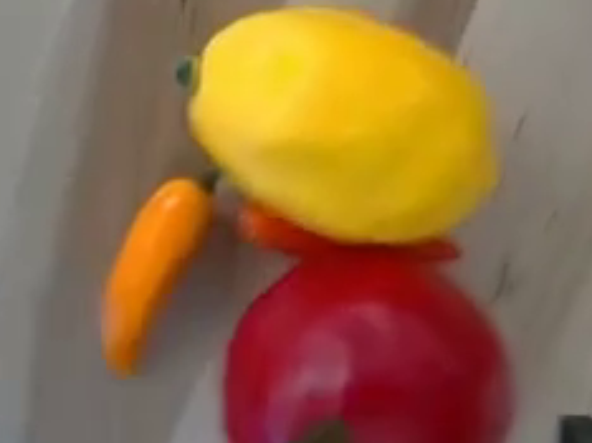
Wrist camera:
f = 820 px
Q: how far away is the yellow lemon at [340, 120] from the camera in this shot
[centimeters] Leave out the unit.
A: 16.2
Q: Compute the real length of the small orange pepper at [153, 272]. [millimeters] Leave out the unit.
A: 50
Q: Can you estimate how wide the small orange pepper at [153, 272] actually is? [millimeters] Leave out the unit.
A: 15
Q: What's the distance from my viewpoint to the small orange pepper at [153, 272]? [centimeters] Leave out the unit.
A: 19.4
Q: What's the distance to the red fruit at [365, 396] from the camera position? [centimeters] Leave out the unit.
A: 17.0
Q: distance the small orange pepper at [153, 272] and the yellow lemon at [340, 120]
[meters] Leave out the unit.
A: 0.063
